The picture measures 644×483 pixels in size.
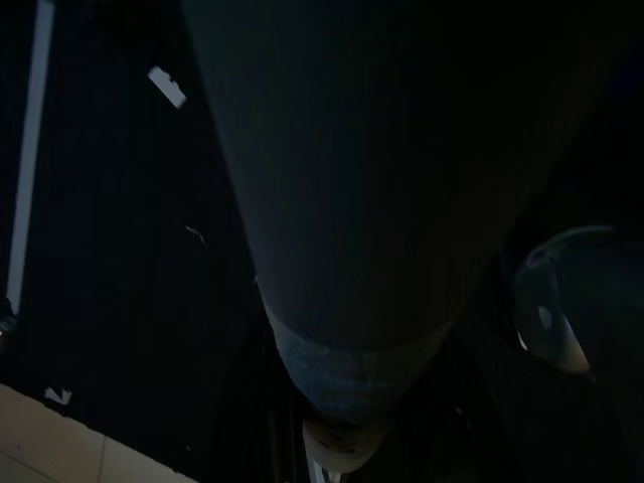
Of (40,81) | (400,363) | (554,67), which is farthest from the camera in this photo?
(40,81)

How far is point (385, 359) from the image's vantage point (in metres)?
0.061

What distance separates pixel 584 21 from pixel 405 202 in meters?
0.025

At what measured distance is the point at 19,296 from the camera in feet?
2.393

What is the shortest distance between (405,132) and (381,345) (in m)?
0.030

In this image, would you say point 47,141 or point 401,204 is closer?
point 401,204

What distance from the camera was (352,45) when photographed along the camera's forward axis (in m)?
0.042

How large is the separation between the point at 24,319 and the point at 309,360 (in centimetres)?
86.6

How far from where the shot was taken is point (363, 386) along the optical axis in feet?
0.212

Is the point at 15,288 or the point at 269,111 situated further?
the point at 15,288

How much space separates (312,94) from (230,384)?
0.156ft

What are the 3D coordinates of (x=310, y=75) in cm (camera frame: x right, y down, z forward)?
(-0.2, -1.8, 4.4)

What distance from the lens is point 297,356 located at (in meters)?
0.064

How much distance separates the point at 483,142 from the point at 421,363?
0.036 meters

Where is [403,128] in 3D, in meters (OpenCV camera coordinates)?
(0.008, -0.012, 0.045)

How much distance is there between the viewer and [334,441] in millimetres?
78

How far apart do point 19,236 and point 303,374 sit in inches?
32.40

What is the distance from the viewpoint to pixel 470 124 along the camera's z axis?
0.145 ft

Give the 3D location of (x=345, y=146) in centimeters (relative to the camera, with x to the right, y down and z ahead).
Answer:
(0.2, -1.1, 4.7)

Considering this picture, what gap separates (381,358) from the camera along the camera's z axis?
60mm

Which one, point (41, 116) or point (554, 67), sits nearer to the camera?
point (554, 67)

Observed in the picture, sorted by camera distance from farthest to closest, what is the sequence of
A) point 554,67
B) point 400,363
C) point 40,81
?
point 40,81, point 400,363, point 554,67

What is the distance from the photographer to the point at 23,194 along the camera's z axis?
27.22 inches
